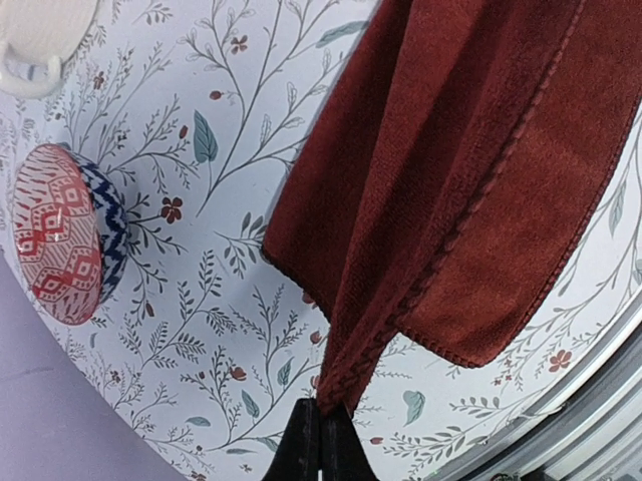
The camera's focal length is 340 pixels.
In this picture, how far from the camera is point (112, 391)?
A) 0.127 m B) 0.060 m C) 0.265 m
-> C
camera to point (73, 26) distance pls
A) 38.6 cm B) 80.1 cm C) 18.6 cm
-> C
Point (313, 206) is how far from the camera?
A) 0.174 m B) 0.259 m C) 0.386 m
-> A
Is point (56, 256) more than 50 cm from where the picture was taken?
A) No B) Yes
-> A
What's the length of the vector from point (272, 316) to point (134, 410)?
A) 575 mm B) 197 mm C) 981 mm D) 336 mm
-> B
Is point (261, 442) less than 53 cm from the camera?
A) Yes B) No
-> A
